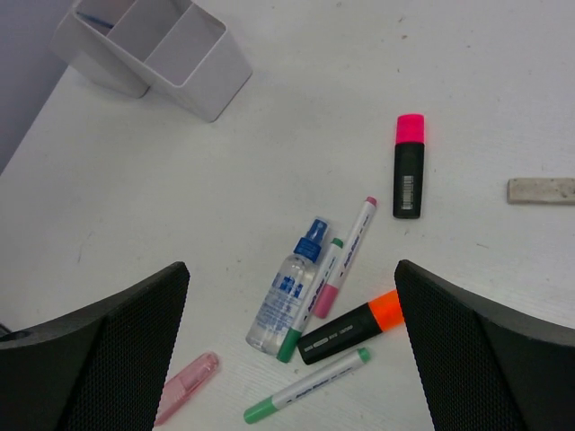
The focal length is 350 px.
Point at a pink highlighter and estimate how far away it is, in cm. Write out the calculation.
Position in the image: (409, 165)
Endpoints: (393, 165), (423, 166)
Size in pixels = √((423 − 393)² + (166 − 165)²) = 30 px
Real size ≈ 2.7 cm
Distance from the camera = focal length × real size / size in pixels = 350 × 2.7 / 30 = 31.5 cm
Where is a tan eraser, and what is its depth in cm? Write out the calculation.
Position in the image: (541, 189)
Endpoints: (540, 178), (540, 204)
Size in pixels = 204 − 178 = 26 px
Real size ≈ 2.2 cm
Distance from the camera = focal length × real size / size in pixels = 350 × 2.2 / 26 = 29.6 cm
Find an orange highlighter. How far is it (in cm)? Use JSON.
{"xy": [350, 328], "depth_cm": 29.5}
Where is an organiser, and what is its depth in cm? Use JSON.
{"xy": [193, 63], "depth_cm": 41.8}
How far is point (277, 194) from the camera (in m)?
0.382
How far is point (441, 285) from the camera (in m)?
0.110
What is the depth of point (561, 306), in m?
0.264
